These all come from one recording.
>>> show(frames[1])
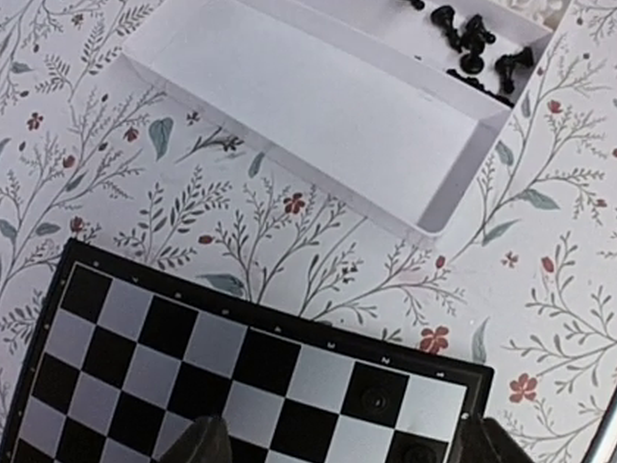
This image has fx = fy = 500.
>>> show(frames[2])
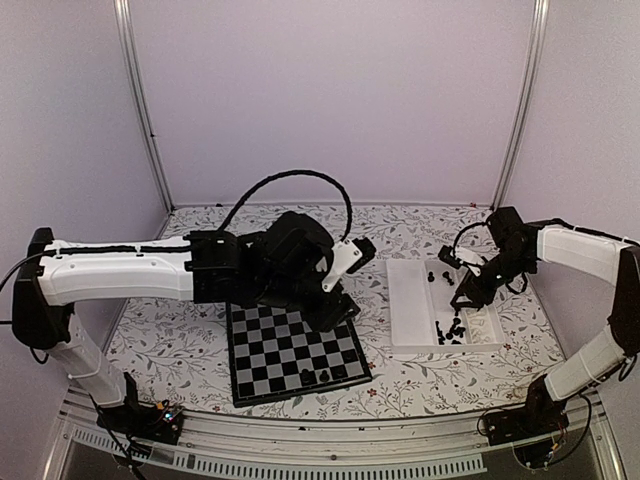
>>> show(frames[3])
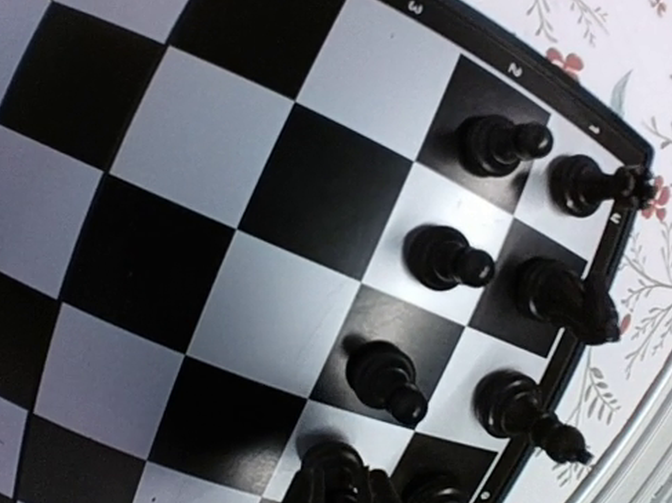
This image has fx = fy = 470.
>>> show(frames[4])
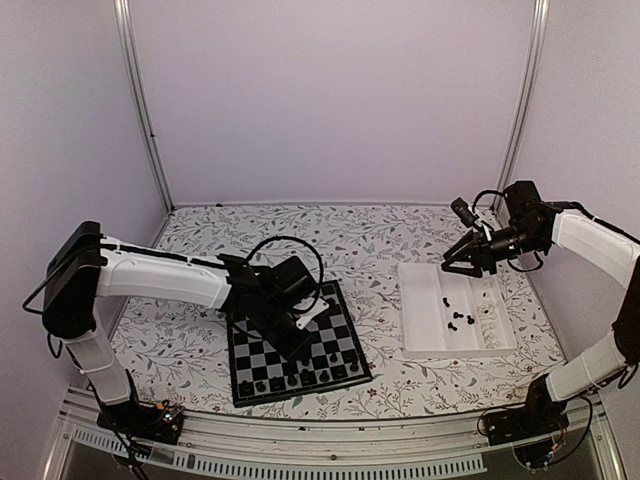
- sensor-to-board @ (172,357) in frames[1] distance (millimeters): 286
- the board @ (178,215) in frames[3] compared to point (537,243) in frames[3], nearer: board @ (178,215) in frames[3]
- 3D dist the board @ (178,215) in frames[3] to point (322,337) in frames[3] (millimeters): 43
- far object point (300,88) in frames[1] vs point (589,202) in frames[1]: point (300,88) in frames[1]
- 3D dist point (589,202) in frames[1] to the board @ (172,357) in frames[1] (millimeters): 285
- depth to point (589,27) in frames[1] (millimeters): 339
